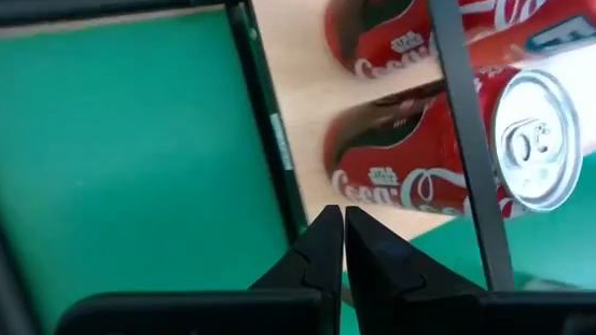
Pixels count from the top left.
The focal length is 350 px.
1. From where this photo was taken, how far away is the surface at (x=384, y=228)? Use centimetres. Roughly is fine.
9 cm
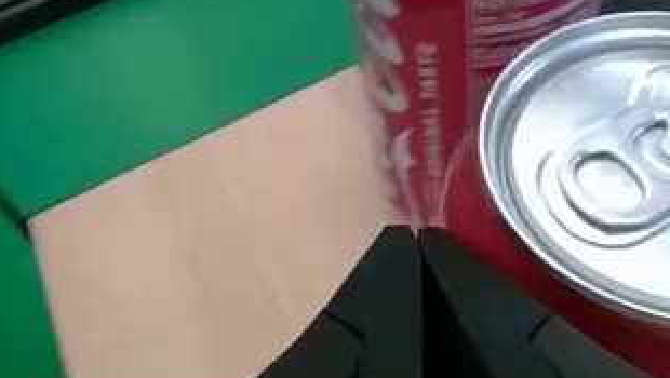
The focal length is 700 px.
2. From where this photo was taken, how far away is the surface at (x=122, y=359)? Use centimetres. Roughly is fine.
22 cm
